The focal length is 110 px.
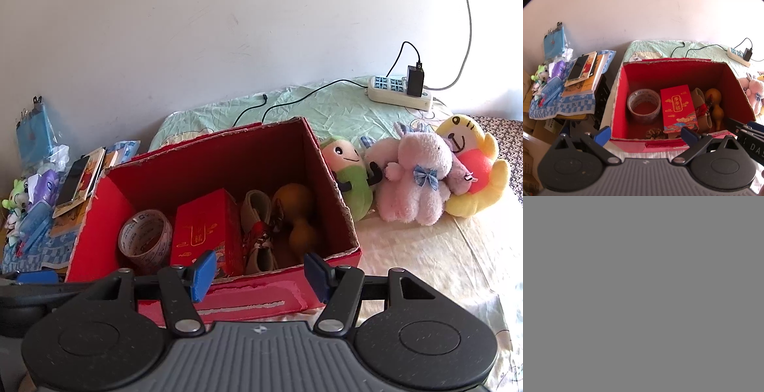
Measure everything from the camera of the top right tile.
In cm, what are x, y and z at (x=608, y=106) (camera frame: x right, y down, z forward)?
(-13.2, 2.1, 36.3)

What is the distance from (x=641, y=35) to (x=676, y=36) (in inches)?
8.02

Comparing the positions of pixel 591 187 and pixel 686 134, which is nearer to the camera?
pixel 591 187

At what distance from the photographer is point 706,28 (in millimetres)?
477

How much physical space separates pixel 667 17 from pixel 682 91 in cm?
44.6

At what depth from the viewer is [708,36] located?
519 millimetres

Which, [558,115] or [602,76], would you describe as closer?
[558,115]

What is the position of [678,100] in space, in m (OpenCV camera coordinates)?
(0.081, 0.001, 0.282)

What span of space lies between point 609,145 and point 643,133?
10.1 cm

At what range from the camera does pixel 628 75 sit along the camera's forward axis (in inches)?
11.79

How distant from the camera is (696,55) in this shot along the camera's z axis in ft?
1.587

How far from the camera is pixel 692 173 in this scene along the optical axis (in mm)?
47

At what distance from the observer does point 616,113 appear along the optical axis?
7.88 inches

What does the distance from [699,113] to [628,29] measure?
0.562m

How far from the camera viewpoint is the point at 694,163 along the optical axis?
5.5cm

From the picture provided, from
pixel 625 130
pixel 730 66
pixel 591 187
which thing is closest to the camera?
pixel 591 187

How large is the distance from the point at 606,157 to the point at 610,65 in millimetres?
789

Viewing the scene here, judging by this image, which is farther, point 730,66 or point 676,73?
point 730,66

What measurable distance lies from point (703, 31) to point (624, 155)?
2.311 ft

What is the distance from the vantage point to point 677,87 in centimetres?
30.4

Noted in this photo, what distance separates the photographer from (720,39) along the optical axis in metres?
0.513

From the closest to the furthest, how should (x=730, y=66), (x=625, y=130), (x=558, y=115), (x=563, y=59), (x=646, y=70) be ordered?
(x=625, y=130) → (x=646, y=70) → (x=558, y=115) → (x=730, y=66) → (x=563, y=59)

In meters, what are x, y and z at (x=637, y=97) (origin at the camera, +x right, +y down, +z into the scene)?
(-0.027, -0.008, 0.315)
